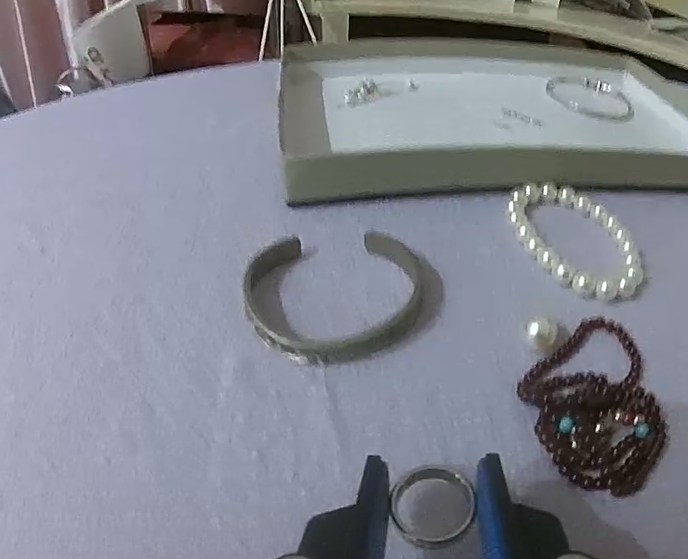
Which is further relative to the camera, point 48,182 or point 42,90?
point 42,90

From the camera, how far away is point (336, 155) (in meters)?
0.22

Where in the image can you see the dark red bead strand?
(597, 416)

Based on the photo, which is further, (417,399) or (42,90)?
(42,90)

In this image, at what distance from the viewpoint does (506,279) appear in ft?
0.65

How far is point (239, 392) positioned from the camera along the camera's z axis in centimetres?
16.4

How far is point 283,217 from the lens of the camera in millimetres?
235

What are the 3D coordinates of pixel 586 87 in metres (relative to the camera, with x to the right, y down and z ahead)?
(0.191, -0.166, 0.368)

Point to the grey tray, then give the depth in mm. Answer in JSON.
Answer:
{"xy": [503, 178], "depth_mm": 238}

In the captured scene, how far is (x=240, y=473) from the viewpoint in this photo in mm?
141

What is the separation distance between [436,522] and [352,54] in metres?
0.34

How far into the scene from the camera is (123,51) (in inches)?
22.82

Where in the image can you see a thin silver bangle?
(590, 97)

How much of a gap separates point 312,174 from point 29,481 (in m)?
0.17

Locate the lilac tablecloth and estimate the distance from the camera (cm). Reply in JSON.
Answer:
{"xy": [18, 302], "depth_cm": 20.7}

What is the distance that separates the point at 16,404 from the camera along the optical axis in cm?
16.4

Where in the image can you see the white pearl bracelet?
(575, 242)

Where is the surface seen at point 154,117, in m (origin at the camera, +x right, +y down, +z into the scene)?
(-0.142, -0.121, 0.348)

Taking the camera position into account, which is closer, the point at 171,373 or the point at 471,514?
the point at 471,514

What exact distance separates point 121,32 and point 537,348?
0.64m

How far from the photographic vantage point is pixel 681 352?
0.538 ft

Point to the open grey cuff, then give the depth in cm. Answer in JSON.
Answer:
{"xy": [341, 307], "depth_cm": 19.0}

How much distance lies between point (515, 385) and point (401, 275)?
65 millimetres
